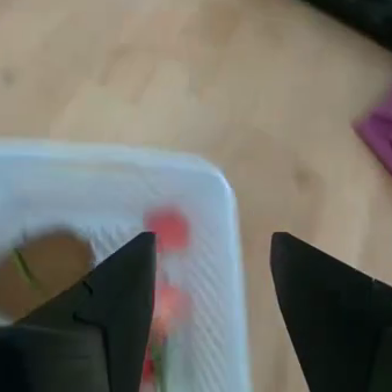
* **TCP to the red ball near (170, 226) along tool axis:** 14.4 cm
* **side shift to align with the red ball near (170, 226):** 2.0 cm to the left
